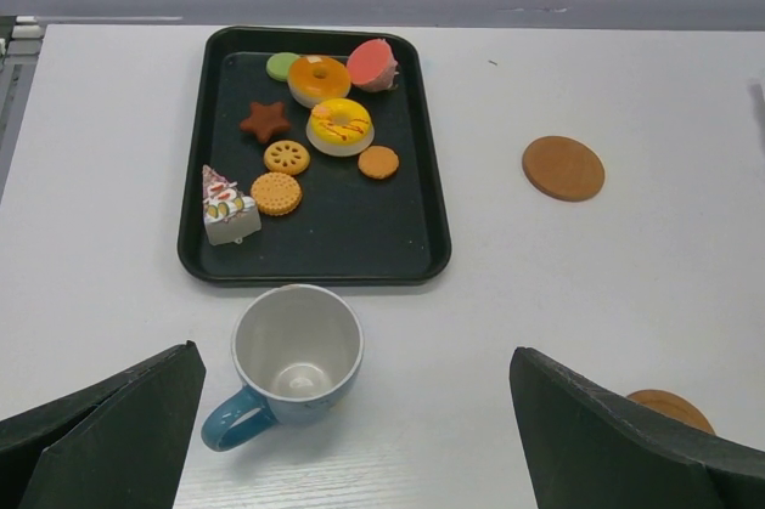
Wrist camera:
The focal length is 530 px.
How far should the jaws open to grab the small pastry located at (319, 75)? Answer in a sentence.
The span of the small pastry located at (319, 75) from edge to edge is 67mm.
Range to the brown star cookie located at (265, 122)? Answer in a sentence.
Along the camera's viewing axis, the brown star cookie located at (265, 122) is 539mm out.
